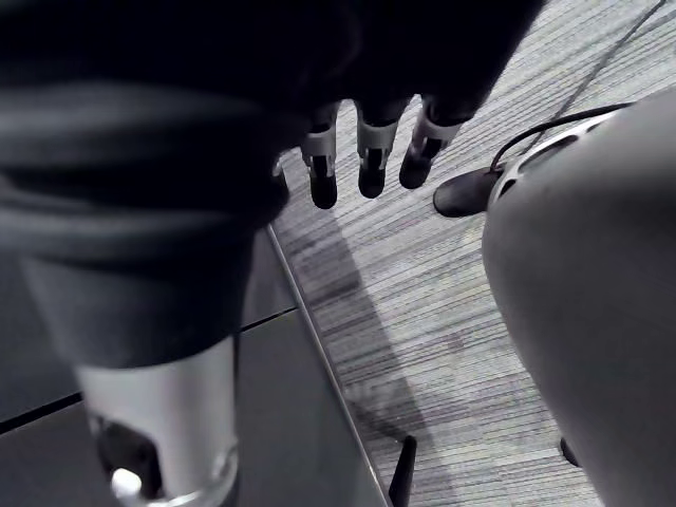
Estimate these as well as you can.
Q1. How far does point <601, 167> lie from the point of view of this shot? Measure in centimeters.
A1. Approximately 14.9 centimeters

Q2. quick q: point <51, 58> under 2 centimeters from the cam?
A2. No

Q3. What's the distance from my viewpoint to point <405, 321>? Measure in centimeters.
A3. Approximately 64.7 centimeters

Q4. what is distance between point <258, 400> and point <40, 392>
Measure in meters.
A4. Approximately 0.175 meters

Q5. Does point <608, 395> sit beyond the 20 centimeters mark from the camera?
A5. No

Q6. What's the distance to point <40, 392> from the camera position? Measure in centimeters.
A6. Approximately 17.4 centimeters

